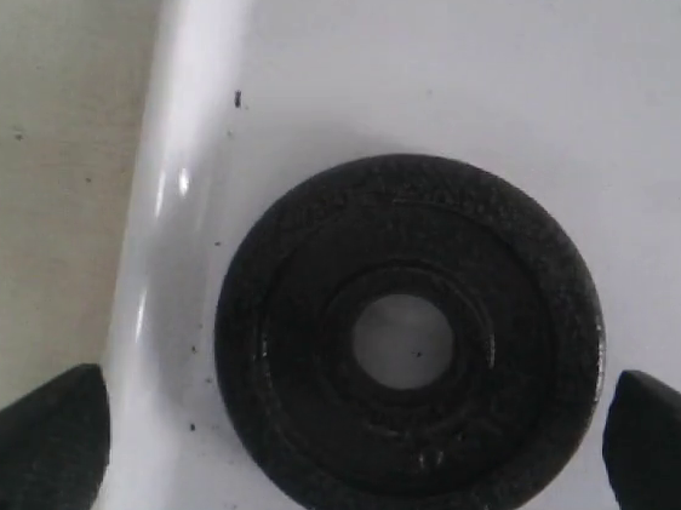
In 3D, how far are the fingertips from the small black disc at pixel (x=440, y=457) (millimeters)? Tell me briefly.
Around 28 millimeters to the small black disc.
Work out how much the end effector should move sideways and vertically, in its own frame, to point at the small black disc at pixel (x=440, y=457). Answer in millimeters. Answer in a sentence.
You'd move 17 millimeters right and 20 millimeters down.
